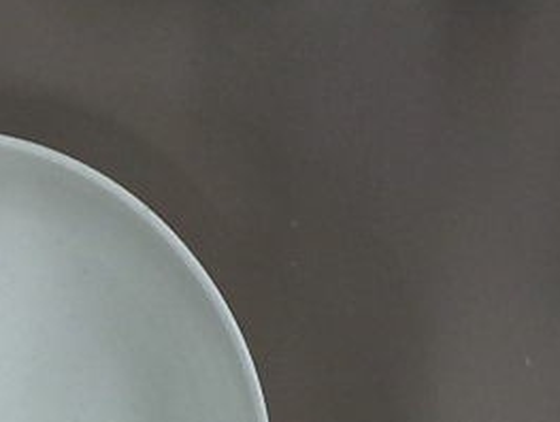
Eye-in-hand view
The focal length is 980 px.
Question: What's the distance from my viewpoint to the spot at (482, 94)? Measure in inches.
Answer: 11.9 in.

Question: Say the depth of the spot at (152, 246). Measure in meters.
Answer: 0.309 m.

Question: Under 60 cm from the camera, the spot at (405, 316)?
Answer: Yes.

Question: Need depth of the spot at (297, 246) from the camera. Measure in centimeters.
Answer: 31.3 cm.

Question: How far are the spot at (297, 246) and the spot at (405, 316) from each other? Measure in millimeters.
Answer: 40 mm.

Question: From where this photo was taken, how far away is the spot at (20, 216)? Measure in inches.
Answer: 12.7 in.

